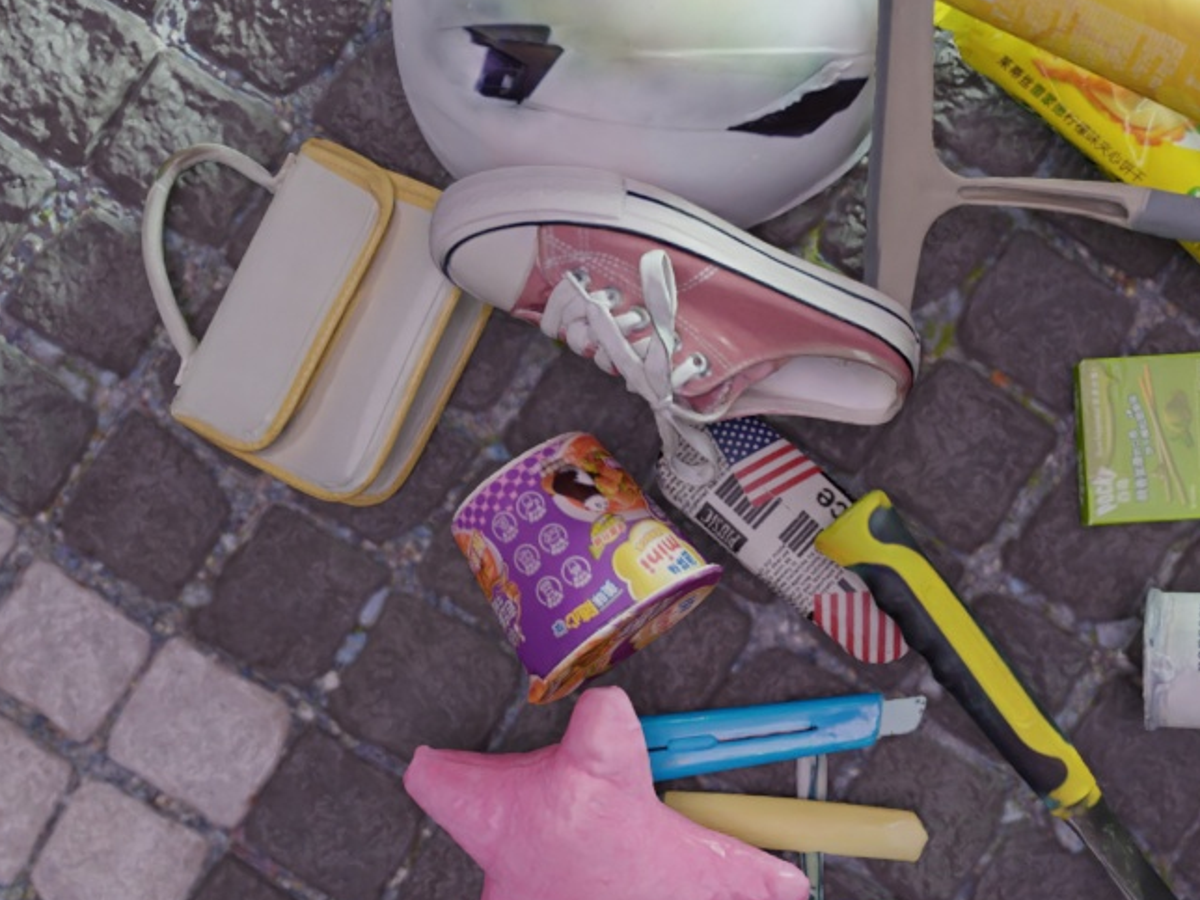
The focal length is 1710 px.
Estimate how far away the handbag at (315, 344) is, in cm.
85.2
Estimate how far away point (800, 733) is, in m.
0.857
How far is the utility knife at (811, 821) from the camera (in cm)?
86.6
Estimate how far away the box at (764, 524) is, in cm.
86.6
